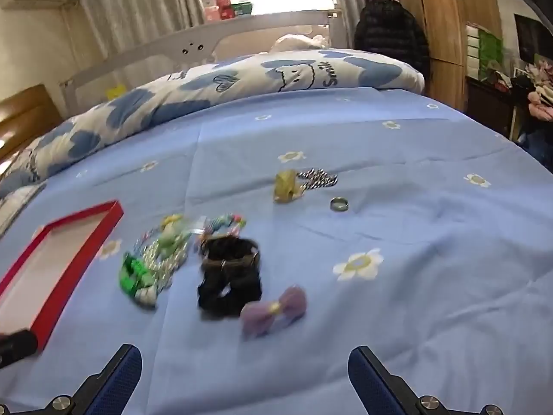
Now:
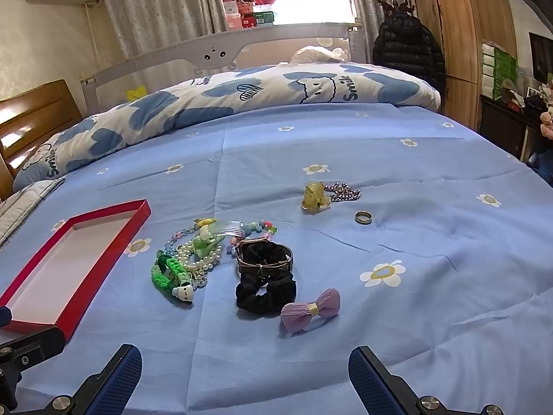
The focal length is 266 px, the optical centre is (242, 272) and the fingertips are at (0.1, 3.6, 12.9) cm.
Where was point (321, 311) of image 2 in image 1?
[286, 311]
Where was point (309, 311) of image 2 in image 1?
[271, 311]
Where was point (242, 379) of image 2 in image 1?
[203, 386]
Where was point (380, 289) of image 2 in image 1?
[353, 282]
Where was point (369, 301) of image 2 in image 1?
[341, 297]
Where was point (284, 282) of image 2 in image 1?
[247, 280]
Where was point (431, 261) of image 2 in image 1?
[412, 248]
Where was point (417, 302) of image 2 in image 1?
[397, 295]
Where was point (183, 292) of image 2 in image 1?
[145, 295]
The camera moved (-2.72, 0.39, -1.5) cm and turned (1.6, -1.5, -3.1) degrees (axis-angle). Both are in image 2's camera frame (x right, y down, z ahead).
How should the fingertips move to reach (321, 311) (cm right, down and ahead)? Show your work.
Same point in image 1: (286, 311)
Lens distortion: too large to triangulate
Estimated depth ≈ 19.9 cm
Right of the camera ≈ 6.1 cm
Down from the camera ≈ 3.0 cm
Offset = (right, down, depth) - fingertips = (6.1, 3.0, 19.9) - (0.1, 3.6, 12.9) = (6.0, -0.6, 7.0) cm
Is that point where the fingertips would close? no
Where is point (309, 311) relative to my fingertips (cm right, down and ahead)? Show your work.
Same point in image 1: (271, 311)
Lens distortion: small
Without the rotation = (271, 311) rotated by (-1.6, 1.5, 3.1) degrees = (276, 320)
Parallax in x = 276 - 309 = -33 px
Pixels from centre = 276 - 242 = 34 px
Depth = (focal length · move right - pixels from centre · move ahead) / parallax = (266 · (-2.72) - 34 · (-1.5)) / (-33) = (-723.52 - (-51)) / (-33) = -672.52 / (-33) = 20.4 cm
Right of the camera = (x - centre x) · depth / focal length = (309 - 242) · 20.4 / 266 = 5.1 cm
Down from the camera = (y - centre y) · depth / focal length = (311 - 272) · 20.4 / 266 = 3.0 cm
Offset = (right, down, depth) - fingertips = (5.1, 3.0, 20.4) - (0.1, 3.6, 12.9) = (5.0, -0.6, 7.5) cm
Is that point where the fingertips would close? no
